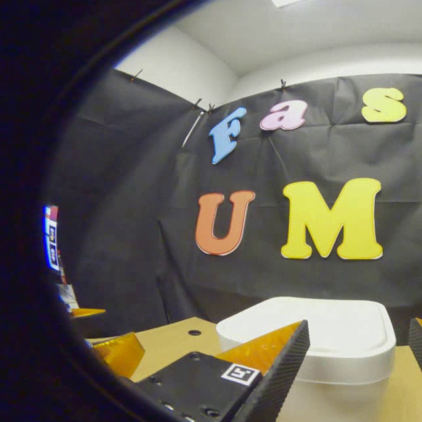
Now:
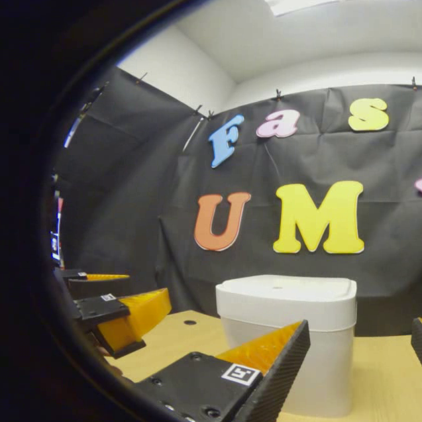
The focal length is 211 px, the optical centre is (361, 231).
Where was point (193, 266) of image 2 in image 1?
[195, 271]
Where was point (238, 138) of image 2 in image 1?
[241, 132]
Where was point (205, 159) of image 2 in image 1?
[206, 155]
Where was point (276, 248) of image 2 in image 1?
[284, 253]
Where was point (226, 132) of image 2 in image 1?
[227, 125]
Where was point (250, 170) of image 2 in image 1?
[254, 166]
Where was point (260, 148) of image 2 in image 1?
[264, 142]
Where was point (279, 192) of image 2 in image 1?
[286, 190]
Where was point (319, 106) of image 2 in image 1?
[329, 96]
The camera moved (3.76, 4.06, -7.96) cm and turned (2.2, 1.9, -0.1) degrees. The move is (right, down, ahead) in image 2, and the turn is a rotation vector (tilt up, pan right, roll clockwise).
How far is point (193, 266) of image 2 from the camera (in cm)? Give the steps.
Same point in image 1: (195, 271)
Lens distortion: too large to triangulate
Estimated depth ~ 77.7 cm
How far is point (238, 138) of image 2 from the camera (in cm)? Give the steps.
Same point in image 1: (241, 132)
Lens distortion: too large to triangulate
Estimated depth ~ 91.4 cm
